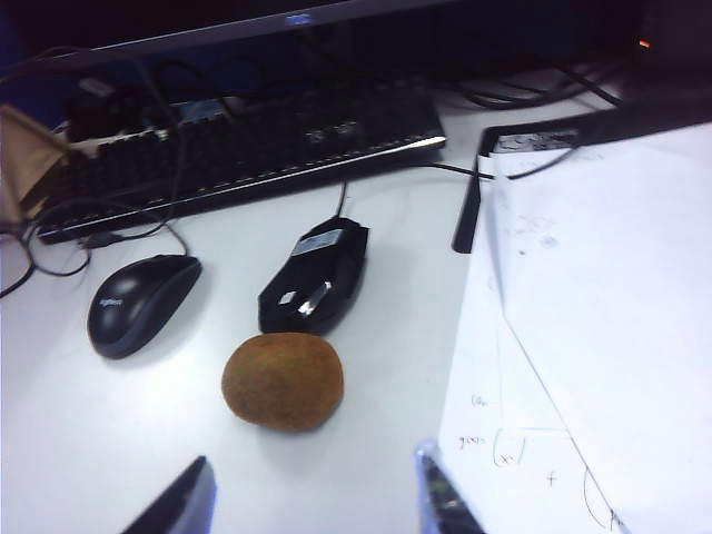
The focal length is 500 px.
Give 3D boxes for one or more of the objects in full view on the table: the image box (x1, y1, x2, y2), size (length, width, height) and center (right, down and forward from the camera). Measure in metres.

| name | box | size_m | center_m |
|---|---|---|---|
| brown kiwi fruit | [221, 333, 344, 432] | [0.065, 0.044, 0.051] | [-0.041, 0.073, 0.304] |

